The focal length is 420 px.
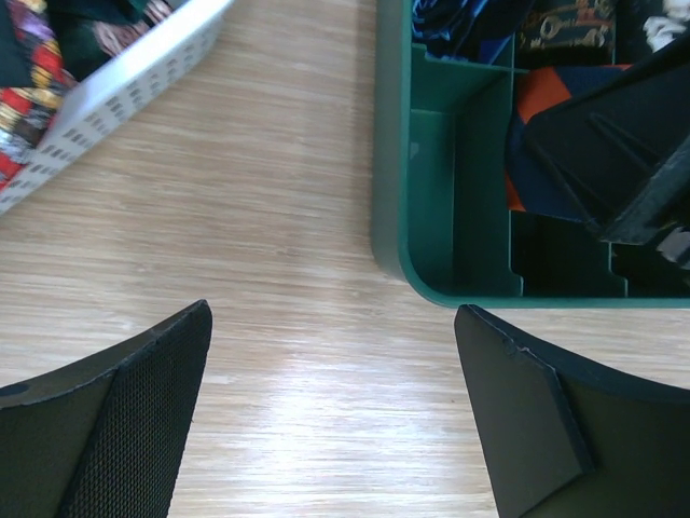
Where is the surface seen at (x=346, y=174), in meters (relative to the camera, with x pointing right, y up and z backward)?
(0.000, 0.054, -0.263)

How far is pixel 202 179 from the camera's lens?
247 millimetres

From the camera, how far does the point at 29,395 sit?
71 millimetres

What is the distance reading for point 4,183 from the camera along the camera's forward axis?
137 mm

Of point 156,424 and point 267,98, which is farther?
point 267,98

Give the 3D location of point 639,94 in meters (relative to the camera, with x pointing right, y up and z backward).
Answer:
(0.100, 0.057, -0.142)

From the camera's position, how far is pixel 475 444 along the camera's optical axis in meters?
0.280

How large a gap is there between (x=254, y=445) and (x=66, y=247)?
0.156 metres

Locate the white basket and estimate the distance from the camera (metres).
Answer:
[119, 86], 0.157 metres

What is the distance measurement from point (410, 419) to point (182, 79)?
249 millimetres

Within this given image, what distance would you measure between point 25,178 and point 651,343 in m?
0.401

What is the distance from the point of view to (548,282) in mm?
272

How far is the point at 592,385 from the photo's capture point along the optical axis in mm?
76

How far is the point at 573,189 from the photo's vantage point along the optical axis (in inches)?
6.16

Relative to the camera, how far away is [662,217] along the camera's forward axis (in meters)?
0.133

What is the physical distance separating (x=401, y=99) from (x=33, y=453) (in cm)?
17.4

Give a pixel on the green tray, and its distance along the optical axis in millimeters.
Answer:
[390, 163], 210 millimeters

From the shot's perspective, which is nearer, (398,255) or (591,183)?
(591,183)

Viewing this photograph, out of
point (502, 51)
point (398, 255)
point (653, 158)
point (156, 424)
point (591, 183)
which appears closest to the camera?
point (156, 424)
